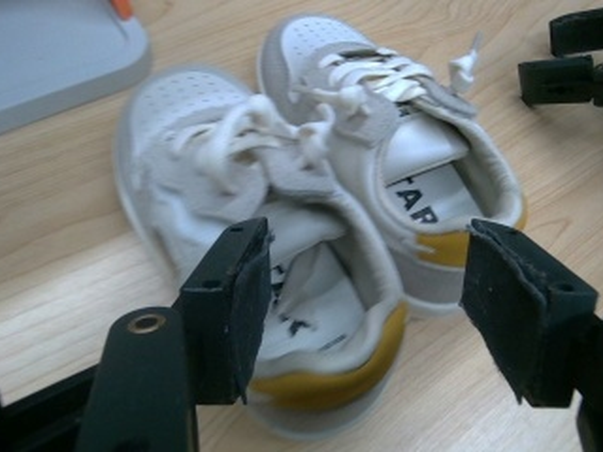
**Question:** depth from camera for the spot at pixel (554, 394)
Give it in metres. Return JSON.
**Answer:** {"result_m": 0.071}

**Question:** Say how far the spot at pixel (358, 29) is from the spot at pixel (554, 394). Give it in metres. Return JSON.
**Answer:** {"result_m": 0.238}

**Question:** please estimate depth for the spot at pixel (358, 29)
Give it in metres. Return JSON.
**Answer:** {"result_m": 0.252}

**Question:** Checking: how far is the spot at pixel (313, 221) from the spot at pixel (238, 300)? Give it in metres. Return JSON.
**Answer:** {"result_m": 0.057}

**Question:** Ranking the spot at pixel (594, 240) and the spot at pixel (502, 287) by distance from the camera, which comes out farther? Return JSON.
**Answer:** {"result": "spot at pixel (594, 240)"}

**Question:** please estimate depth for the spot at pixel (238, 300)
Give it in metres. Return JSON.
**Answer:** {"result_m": 0.077}

